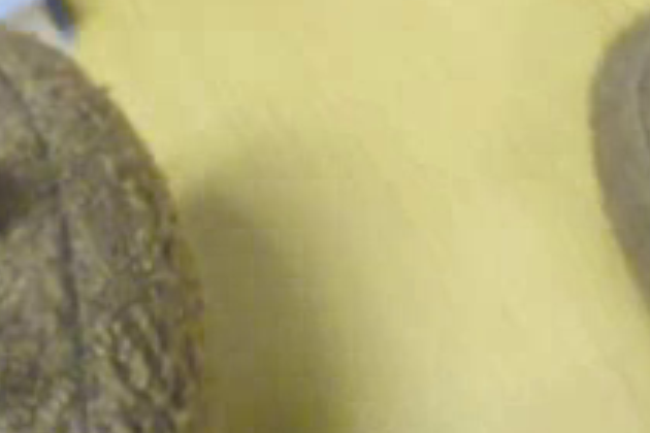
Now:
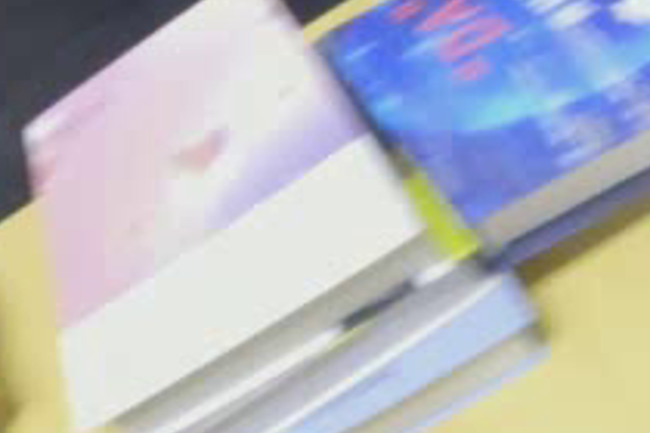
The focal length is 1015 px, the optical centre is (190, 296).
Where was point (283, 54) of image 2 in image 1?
out of view
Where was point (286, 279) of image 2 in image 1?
out of view
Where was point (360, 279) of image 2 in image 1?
out of view
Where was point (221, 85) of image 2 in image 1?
out of view
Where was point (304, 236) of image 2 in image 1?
out of view
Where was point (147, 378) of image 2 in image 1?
out of view
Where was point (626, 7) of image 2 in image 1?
out of view
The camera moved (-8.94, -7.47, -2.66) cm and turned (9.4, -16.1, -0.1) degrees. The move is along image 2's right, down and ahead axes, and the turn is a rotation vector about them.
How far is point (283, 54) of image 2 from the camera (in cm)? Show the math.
Same point in image 1: out of view, so can't triangulate
Depth by eye ≈ 47.3 cm
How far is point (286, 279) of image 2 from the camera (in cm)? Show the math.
Same point in image 1: out of view, so can't triangulate
Depth by eye ≈ 38.7 cm
